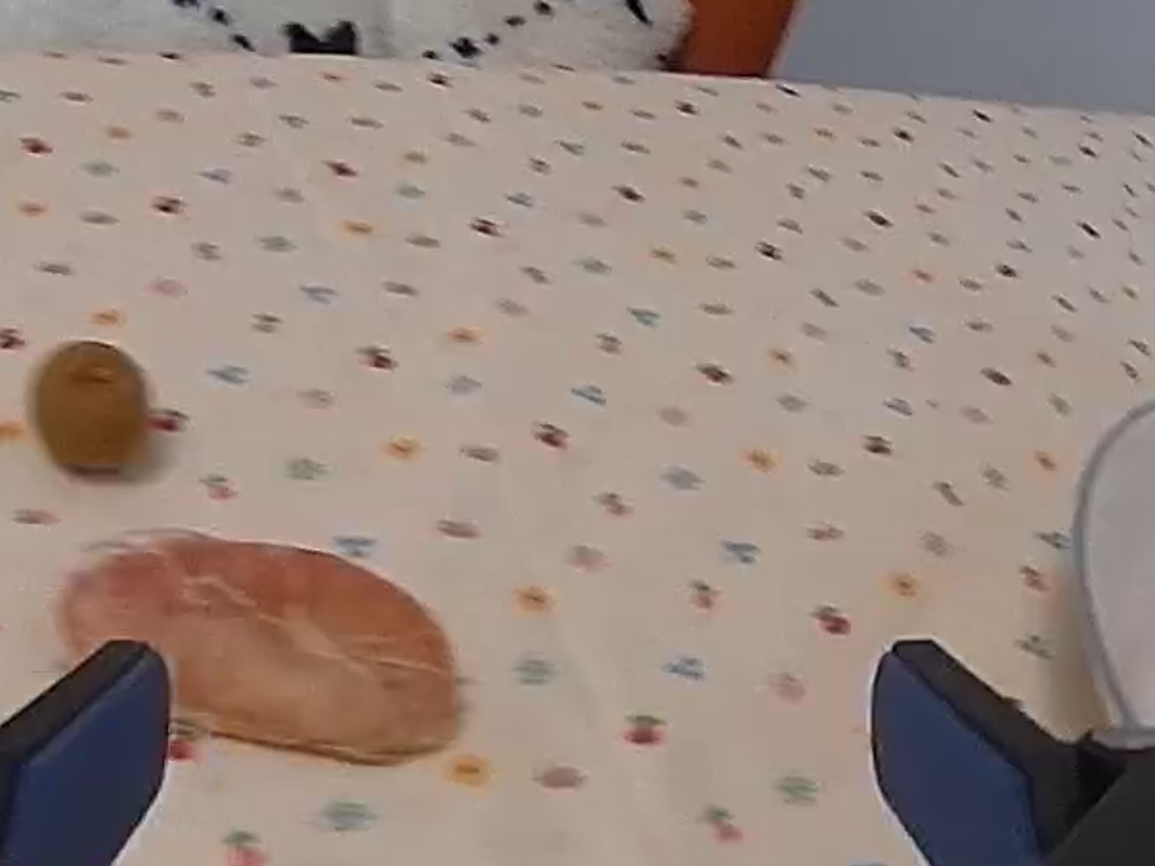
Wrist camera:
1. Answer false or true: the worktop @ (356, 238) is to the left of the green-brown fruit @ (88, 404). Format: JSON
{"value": "false"}
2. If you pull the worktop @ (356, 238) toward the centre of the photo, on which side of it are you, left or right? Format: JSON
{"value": "right"}
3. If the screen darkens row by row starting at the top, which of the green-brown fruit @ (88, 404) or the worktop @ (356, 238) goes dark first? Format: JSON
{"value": "the worktop"}
